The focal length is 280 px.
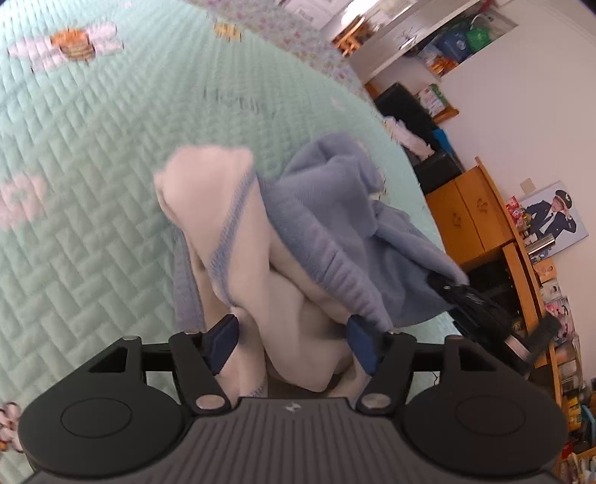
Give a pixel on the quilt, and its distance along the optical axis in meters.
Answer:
[89, 147], 0.185 meters

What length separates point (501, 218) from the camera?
3.268ft

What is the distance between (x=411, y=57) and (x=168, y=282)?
113.85 inches

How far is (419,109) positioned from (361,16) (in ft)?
10.507

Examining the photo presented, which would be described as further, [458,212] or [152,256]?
[458,212]

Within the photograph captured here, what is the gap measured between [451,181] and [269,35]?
1.067m

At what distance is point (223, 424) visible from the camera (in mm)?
51

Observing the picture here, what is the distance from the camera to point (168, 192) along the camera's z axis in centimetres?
14.9

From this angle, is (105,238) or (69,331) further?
(105,238)

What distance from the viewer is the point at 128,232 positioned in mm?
184

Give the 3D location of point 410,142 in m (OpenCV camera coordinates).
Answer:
(0.640, -0.569, 1.438)

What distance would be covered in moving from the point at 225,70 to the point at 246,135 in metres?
0.163

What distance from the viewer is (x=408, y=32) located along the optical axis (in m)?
1.898

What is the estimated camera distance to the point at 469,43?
1.678 m

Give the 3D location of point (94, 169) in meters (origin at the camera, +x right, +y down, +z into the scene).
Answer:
(-0.167, -0.062, 0.182)

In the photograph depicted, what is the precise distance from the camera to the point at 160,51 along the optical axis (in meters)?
0.304

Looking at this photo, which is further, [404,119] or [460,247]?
[404,119]

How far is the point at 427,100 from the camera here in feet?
5.944
